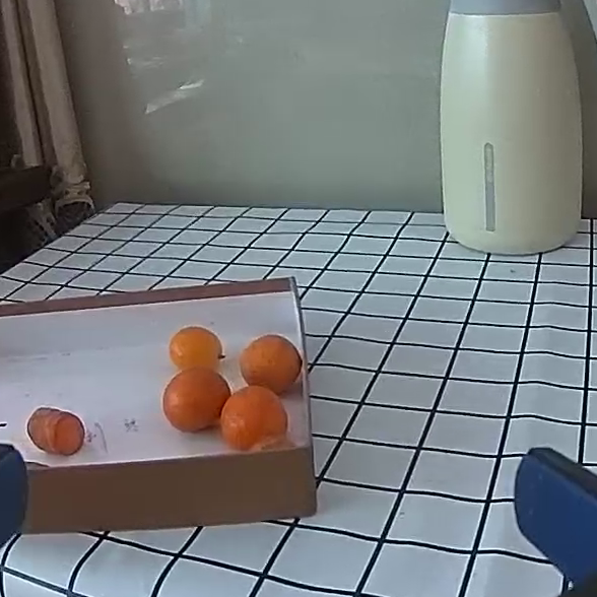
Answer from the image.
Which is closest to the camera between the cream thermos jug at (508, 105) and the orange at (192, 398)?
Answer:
The orange
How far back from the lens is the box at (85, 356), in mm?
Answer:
573 mm
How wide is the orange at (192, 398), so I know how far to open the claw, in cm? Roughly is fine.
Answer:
4 cm
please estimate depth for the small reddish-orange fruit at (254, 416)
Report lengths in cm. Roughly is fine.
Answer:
43 cm
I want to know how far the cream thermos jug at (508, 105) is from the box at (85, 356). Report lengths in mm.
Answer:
407 mm
